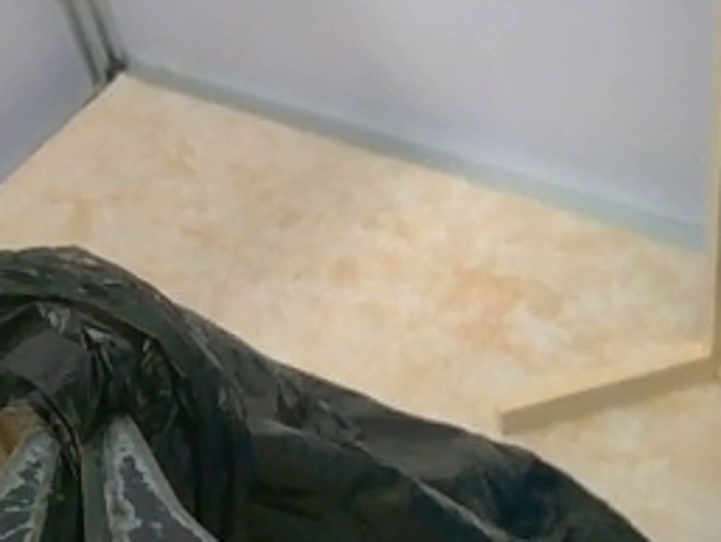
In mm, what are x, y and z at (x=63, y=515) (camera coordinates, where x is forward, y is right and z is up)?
(104, -26, -21)

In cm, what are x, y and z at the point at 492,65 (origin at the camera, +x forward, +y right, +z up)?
(88.9, 8.8, 14.4)

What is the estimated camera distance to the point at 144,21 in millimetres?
1075

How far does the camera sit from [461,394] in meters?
0.790

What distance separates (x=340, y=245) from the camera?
2.949 feet

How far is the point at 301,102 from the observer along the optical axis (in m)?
1.014

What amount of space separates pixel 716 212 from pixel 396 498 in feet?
1.804

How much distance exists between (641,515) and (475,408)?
0.117 metres

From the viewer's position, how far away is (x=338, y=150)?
38.37 inches

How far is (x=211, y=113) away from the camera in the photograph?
1.031 meters

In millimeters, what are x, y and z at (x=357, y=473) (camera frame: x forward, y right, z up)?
(161, -1, -26)

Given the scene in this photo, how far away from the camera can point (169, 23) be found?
105.9 cm

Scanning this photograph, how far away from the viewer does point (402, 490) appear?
0.163 metres

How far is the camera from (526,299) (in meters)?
0.838
